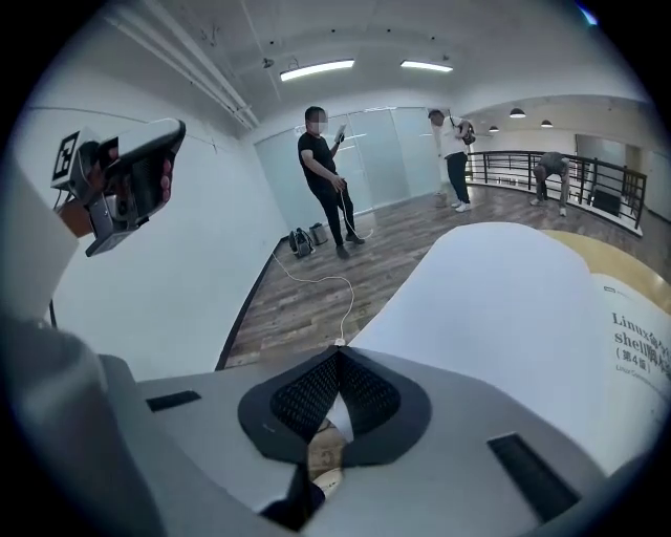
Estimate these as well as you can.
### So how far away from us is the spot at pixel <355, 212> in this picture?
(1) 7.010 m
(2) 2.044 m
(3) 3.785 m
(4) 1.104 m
(3) 3.785 m

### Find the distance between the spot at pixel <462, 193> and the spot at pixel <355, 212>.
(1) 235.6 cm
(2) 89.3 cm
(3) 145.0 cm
(1) 235.6 cm

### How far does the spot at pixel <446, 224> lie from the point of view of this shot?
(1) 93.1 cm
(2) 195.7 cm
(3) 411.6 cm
(2) 195.7 cm

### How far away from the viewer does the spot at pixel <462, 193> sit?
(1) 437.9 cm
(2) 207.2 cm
(2) 207.2 cm

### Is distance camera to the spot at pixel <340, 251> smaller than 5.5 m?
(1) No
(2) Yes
(2) Yes

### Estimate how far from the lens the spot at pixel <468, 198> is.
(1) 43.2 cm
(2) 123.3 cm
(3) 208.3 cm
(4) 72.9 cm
(3) 208.3 cm

